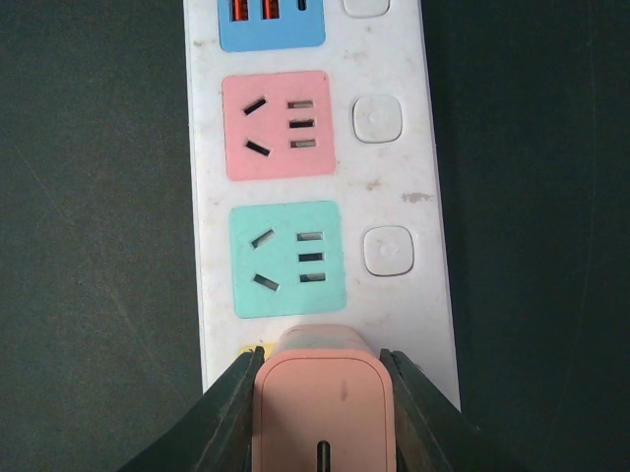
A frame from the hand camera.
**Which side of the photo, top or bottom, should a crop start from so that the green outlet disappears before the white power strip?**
Bottom.

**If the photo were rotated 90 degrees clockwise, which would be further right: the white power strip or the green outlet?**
The white power strip.

